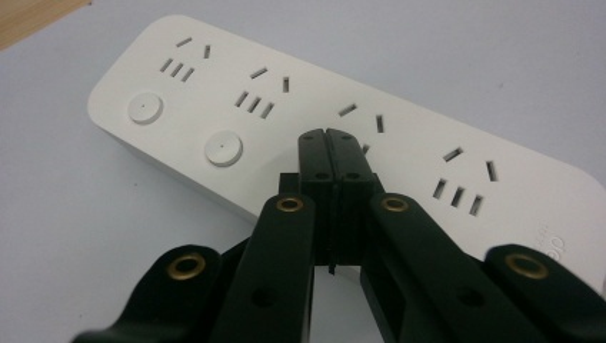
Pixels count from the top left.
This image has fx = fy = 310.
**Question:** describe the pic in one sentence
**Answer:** A black two-fingered gripper with closed jaws is over a white power strip lying on a pale surface.

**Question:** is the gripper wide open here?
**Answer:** No, its fingers are closed together.

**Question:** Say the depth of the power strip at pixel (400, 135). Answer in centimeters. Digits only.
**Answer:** 12

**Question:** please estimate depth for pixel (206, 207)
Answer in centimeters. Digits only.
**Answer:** 15

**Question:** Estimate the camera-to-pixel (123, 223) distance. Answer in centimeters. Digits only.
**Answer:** 15

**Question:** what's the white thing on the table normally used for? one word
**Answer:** Power

